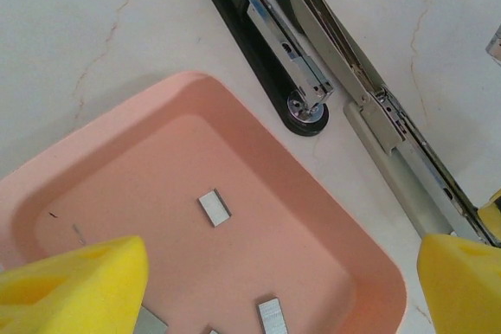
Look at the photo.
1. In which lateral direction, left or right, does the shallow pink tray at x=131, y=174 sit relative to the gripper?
left
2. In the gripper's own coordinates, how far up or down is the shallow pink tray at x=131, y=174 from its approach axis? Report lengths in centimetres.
down by 4.3
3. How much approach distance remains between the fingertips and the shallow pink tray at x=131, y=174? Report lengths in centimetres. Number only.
10.1
